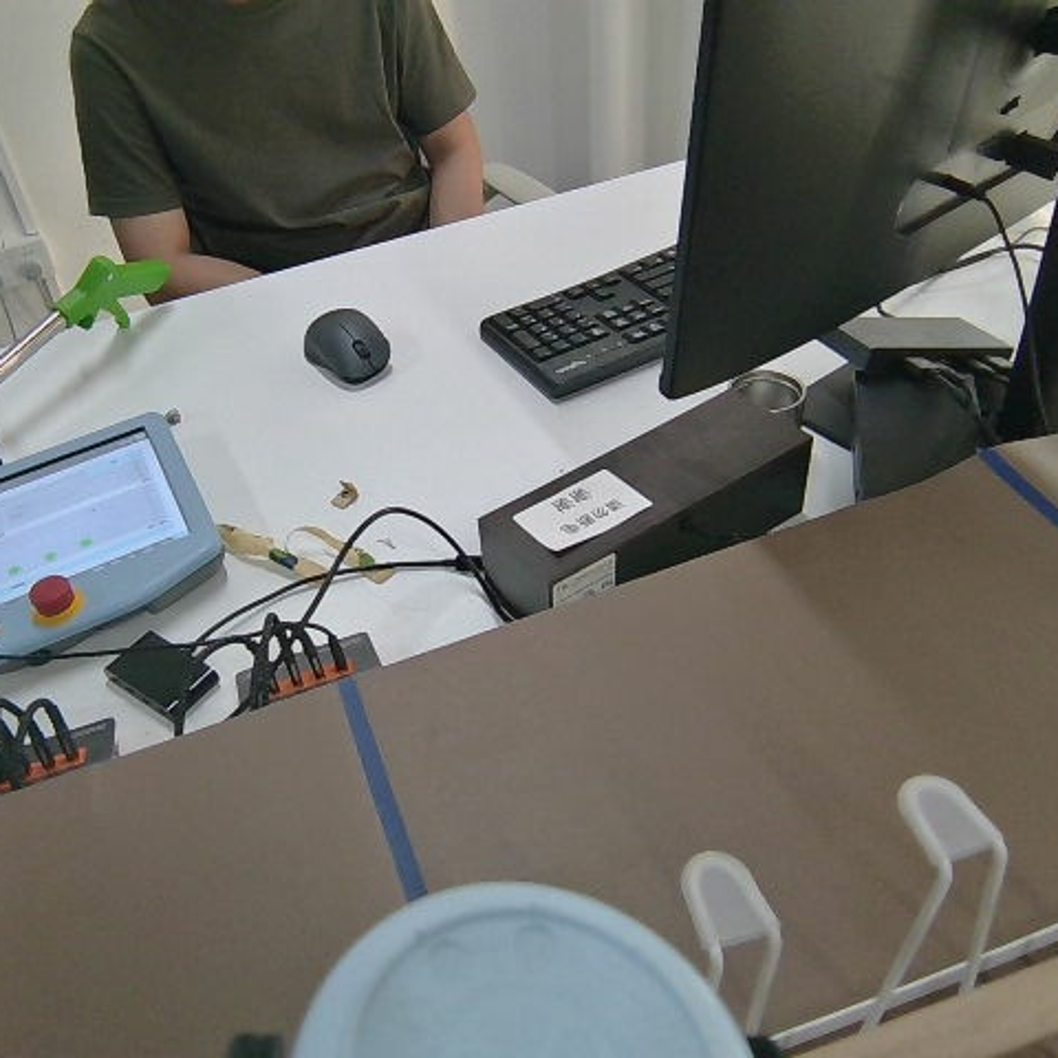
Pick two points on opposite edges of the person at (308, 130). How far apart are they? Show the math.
True size ≈ 50.5 cm
Edge pixels: (82, 157), (469, 111)
Size in the image = √((469 - 82)² + (157 - 111)²) = 390 px
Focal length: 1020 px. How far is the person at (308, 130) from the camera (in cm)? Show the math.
Depth = focal length × true size / size in the image = 1020 × 50.5 / 390 = 132.1 cm
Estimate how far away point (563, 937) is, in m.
0.13
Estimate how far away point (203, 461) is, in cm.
88.8
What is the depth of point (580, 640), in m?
0.54
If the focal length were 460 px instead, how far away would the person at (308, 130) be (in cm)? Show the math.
Depth = focal length × true size / size in the image = 460 × 50.5 / 390 = 59.6 cm
